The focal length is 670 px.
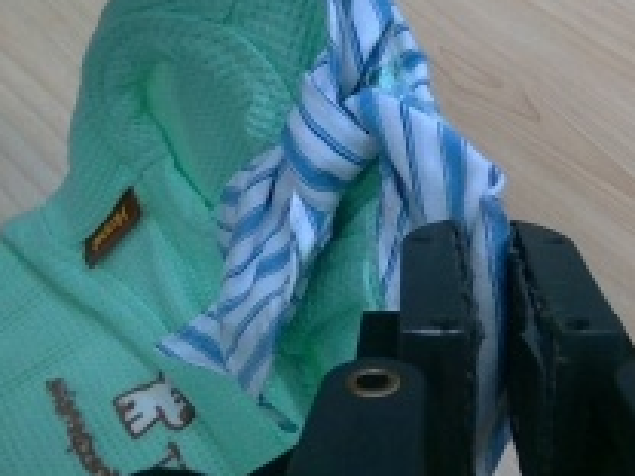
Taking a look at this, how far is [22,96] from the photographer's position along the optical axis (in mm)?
300

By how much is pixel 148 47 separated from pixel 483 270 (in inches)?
4.10

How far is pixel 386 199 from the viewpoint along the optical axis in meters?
0.101

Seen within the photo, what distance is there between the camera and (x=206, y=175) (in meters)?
0.167

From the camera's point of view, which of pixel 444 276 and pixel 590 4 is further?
pixel 590 4

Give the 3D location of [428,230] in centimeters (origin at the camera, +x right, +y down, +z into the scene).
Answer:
(1.5, -0.1, 8.8)

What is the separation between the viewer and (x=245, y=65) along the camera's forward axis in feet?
0.471

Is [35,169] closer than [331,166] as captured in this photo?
No

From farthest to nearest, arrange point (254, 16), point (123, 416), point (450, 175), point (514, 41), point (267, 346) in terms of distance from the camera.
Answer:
point (514, 41), point (123, 416), point (254, 16), point (267, 346), point (450, 175)

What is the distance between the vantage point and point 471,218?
0.087 m

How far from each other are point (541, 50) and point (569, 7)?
39 mm

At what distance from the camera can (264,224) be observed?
0.119 metres

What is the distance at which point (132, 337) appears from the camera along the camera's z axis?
0.231 m

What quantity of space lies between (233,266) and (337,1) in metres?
0.051

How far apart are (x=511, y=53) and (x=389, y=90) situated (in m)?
0.229

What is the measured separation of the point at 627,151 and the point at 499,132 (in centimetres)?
6.0

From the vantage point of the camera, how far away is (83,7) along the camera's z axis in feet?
1.076

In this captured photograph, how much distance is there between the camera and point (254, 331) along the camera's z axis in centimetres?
11.7

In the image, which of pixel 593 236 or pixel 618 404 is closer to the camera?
pixel 618 404

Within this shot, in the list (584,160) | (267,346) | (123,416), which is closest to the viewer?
(267,346)

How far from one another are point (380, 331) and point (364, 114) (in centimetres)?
3.7

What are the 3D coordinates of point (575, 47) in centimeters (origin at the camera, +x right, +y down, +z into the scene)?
(13.0, -9.7, 31.8)

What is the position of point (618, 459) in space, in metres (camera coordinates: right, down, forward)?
(0.031, 0.023, 0.065)
